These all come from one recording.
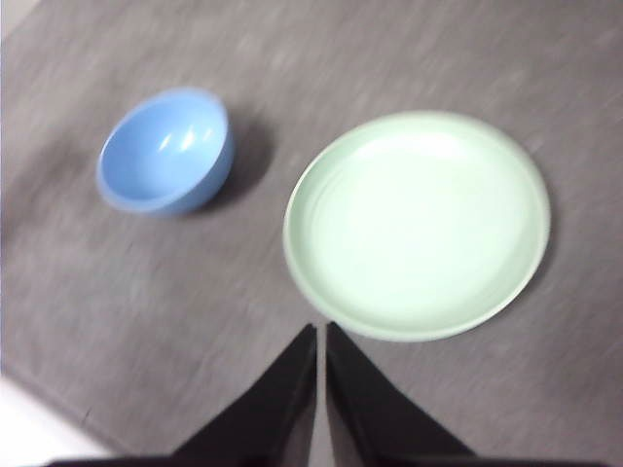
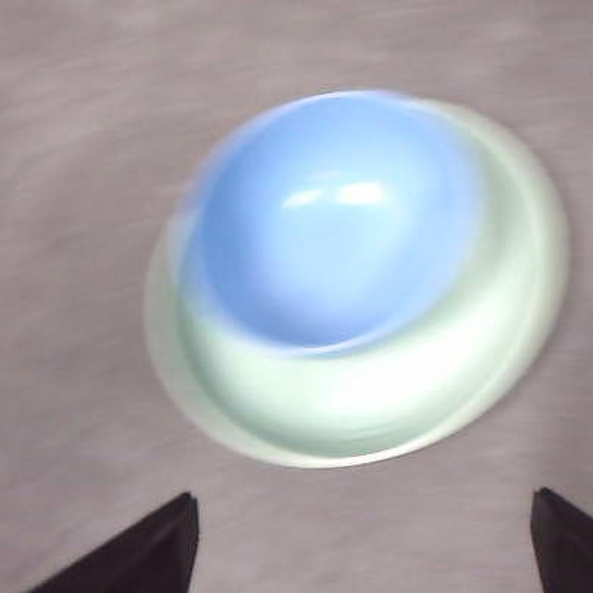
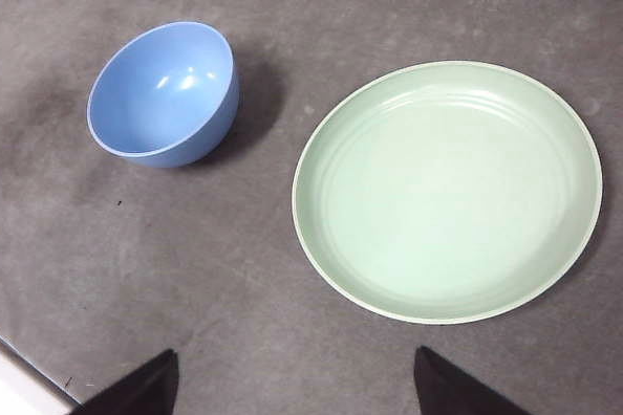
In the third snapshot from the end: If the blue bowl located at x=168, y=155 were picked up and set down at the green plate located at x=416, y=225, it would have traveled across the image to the right.
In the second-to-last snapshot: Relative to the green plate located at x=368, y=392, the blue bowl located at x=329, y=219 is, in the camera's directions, 0.02 m to the left, 0.09 m up and 0.04 m forward.
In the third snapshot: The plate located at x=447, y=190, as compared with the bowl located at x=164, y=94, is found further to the right in the image.
